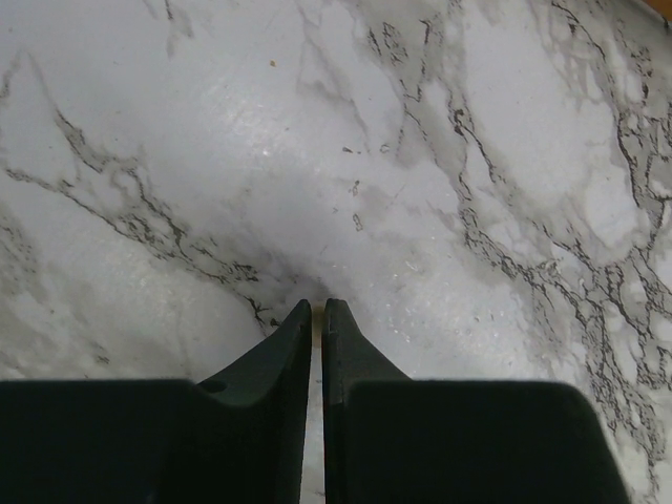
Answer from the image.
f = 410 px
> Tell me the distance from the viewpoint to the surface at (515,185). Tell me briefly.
The surface at (515,185) sits 15.9 cm from the camera.
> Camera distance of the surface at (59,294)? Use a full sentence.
From the lens, the surface at (59,294) is about 13.7 cm away.
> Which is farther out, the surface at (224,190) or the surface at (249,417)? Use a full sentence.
From the camera's viewpoint, the farther of the surface at (224,190) and the surface at (249,417) is the surface at (224,190).
